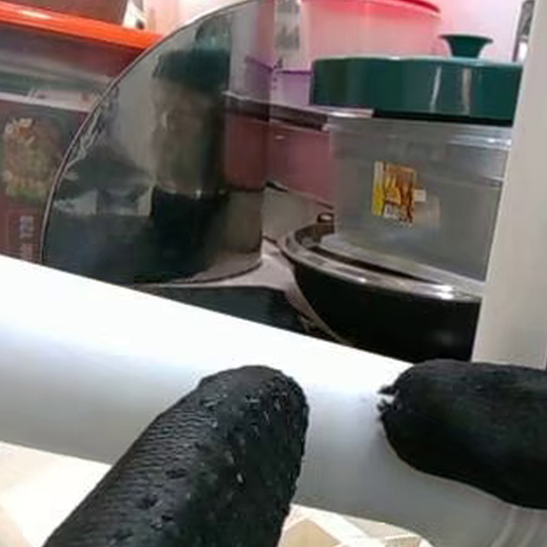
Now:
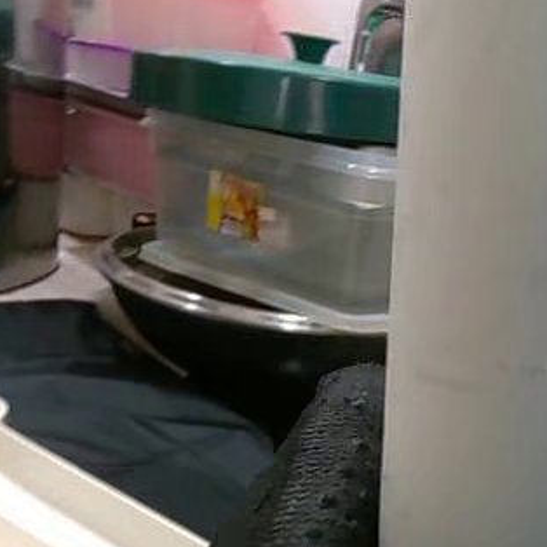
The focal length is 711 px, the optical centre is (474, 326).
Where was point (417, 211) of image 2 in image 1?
moved
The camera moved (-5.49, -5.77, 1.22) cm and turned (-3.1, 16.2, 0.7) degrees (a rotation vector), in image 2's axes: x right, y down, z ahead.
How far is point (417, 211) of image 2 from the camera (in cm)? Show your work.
Match in image 1: it moved, so can't triangulate
Estimated depth ≈ 5.9 cm
